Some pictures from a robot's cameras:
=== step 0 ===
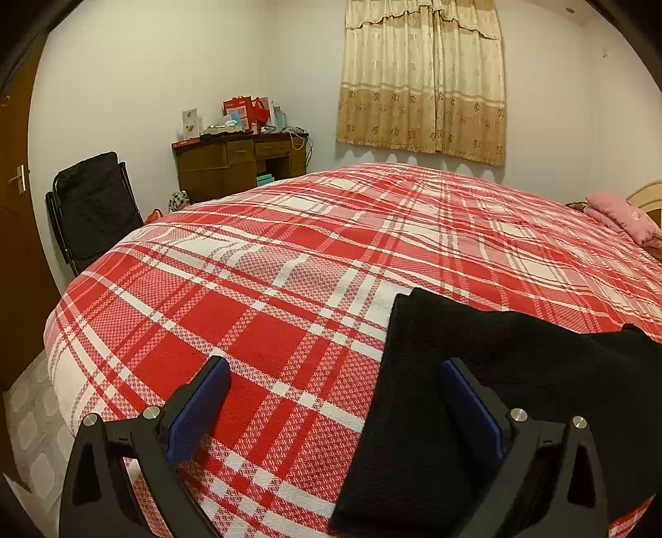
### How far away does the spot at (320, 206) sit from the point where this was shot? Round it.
32 cm

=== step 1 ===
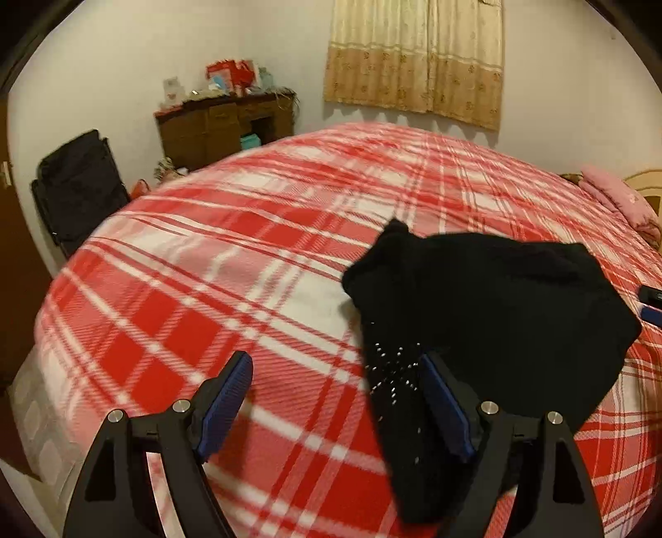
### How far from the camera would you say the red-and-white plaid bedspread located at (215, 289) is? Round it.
16 cm

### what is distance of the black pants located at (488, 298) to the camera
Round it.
14 cm

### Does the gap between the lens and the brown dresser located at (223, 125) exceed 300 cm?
no

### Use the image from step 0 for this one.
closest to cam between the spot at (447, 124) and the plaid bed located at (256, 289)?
the plaid bed located at (256, 289)

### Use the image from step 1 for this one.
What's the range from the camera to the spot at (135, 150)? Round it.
116 cm

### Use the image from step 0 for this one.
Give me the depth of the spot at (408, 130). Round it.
178 cm

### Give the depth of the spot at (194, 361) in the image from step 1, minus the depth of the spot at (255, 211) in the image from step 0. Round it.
-16 cm

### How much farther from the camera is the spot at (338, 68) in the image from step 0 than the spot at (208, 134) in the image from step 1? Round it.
48 cm

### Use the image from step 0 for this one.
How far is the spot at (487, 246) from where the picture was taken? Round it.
28 cm

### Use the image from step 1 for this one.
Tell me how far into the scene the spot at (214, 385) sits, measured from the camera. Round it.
8 cm

